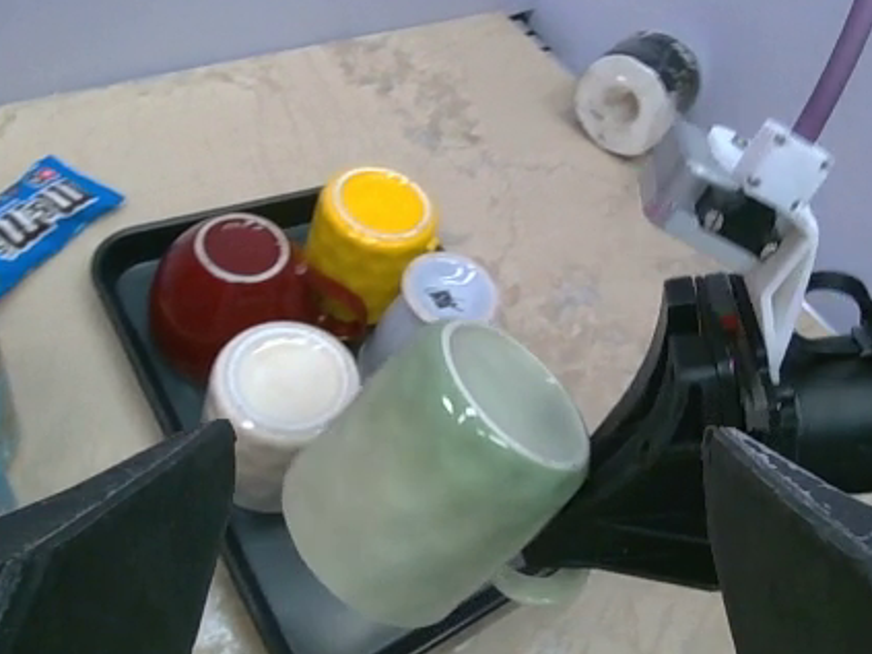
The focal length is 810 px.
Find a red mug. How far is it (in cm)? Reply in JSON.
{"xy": [233, 273], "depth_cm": 48.7}
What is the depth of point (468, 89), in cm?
82.0
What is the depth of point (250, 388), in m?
0.440
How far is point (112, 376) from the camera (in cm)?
50.7
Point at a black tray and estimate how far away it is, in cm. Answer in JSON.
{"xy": [328, 652], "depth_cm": 45.1}
